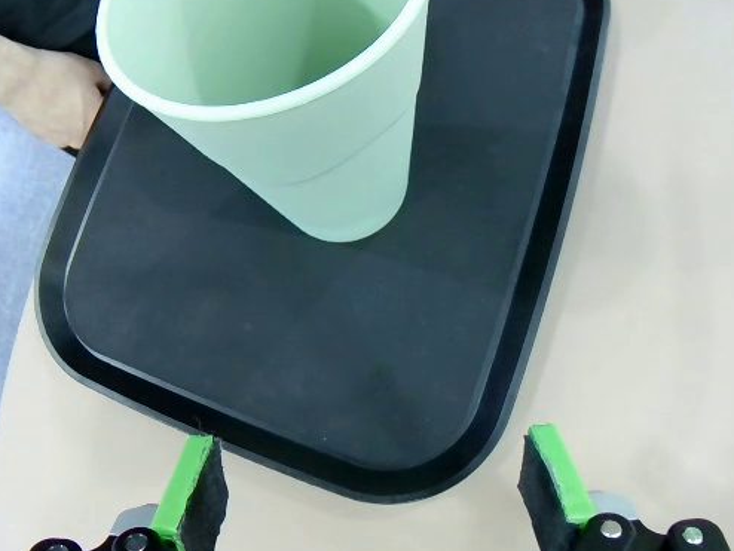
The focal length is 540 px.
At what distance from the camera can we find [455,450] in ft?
0.78

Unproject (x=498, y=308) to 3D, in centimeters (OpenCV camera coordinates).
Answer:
(6.2, 1.5, 25.0)

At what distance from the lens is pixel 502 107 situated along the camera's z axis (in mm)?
267

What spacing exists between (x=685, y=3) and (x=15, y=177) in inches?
61.02

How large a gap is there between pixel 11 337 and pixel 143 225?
4.056ft

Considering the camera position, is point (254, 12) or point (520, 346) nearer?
point (254, 12)

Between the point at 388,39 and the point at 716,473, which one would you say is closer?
the point at 388,39

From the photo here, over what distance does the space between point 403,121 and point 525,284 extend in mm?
124

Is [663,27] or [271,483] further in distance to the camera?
[663,27]

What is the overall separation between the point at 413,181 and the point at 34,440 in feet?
0.86

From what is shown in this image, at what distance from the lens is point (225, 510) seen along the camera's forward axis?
0.13 metres

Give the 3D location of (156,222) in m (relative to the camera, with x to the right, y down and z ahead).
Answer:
(-0.114, -0.030, 0.277)

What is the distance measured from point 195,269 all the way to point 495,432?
0.553 feet

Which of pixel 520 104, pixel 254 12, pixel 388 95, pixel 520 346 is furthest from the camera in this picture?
pixel 520 104

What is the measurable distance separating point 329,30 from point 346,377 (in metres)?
0.15

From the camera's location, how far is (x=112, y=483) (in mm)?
258

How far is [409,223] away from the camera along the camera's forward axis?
26.1 cm

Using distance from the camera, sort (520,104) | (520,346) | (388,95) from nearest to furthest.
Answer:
(388,95) → (520,346) → (520,104)

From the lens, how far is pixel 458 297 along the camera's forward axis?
253mm

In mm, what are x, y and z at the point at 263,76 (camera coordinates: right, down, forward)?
(-41, -80, 204)

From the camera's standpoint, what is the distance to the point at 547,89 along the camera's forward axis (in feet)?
0.88

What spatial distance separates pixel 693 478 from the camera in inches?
8.86

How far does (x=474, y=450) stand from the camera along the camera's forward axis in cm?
22.9
